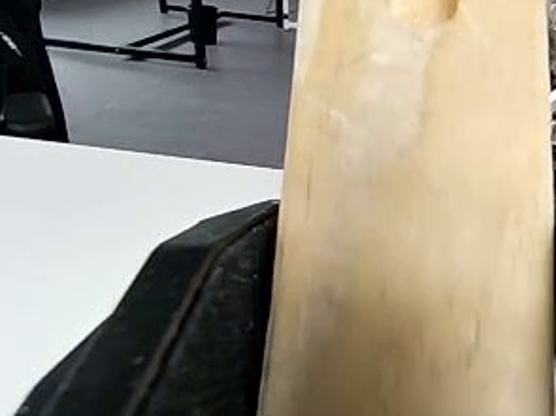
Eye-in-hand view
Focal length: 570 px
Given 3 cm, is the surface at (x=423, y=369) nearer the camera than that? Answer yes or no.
No
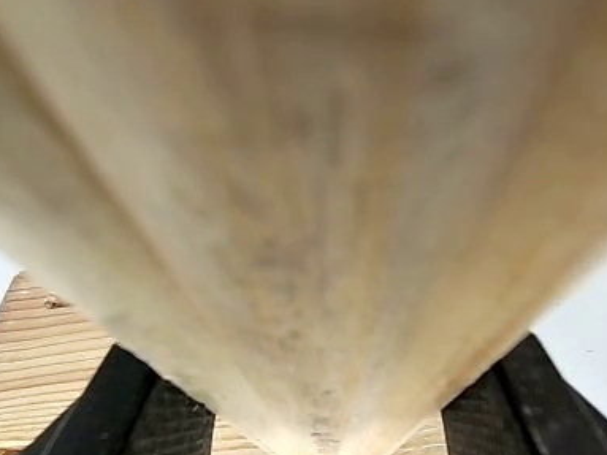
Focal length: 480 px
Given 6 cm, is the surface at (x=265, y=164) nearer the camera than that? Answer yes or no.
Yes
